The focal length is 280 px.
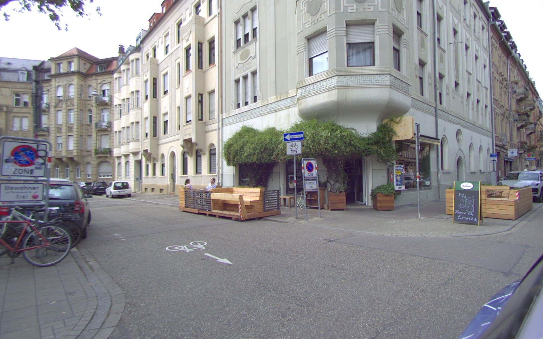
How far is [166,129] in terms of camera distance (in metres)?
26.8

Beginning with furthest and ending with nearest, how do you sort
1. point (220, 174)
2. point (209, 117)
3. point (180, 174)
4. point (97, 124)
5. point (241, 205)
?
point (97, 124), point (180, 174), point (209, 117), point (220, 174), point (241, 205)

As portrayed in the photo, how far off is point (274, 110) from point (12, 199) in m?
11.4

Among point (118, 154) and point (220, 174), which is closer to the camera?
point (220, 174)

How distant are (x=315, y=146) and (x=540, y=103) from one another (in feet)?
213

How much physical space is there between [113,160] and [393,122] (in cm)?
3924

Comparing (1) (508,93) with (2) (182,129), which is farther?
(1) (508,93)

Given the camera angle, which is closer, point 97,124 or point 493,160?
point 493,160

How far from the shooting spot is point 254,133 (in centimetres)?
1503

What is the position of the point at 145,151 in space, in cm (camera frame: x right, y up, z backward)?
(-1241, 141, -2839)

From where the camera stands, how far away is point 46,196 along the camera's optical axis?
5.45 m

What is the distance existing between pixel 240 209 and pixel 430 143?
11.8 meters

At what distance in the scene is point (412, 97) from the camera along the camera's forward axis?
39.6 ft

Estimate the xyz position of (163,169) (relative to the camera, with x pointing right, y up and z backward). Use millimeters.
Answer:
(-10001, -273, -26997)

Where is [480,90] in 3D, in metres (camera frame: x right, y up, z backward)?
(17.57, 6.04, -23.19)

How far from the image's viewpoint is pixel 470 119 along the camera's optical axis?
20549mm

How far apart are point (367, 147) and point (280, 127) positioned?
4618 millimetres

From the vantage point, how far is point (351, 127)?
37.5ft

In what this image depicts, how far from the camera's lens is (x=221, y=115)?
60.5 ft

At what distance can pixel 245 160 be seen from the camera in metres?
14.1

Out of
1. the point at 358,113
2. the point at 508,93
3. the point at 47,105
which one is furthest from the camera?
the point at 47,105

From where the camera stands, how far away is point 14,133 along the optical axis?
4352 cm

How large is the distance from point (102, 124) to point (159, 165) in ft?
67.0
